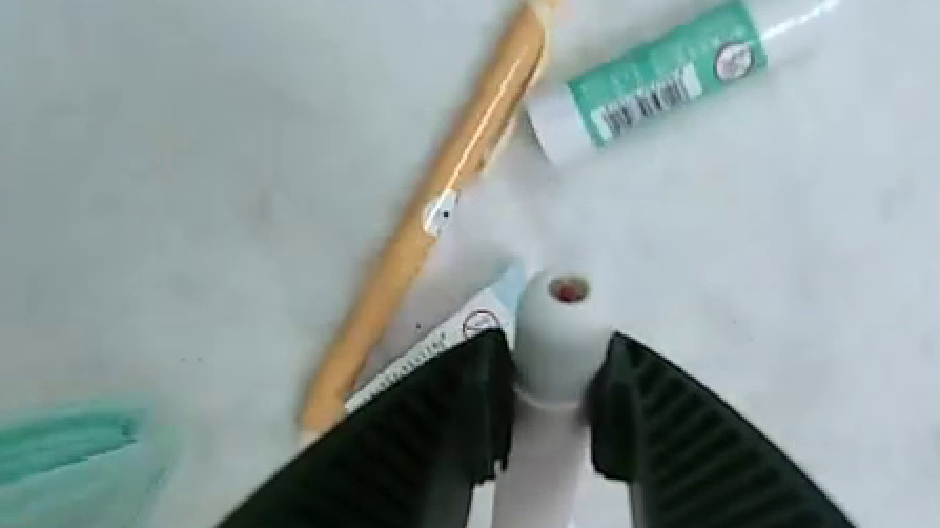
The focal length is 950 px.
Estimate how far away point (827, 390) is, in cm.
27.1
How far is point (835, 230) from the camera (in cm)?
26.9
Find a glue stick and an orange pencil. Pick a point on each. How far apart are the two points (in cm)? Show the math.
Glue stick: at (766, 24), depth ~ 25.8 cm
Orange pencil: at (509, 74), depth ~ 25.6 cm
Difference in the image plane ~ 7.1 cm
Depth difference = 25.8 - 25.6 = 0.2 cm
Straight-line distance = sqrt(difference in the image plane**2 + depth difference**2) = sqrt(7.1**2 + 0.2**2) = 7.1 cm
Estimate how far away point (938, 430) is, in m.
0.269
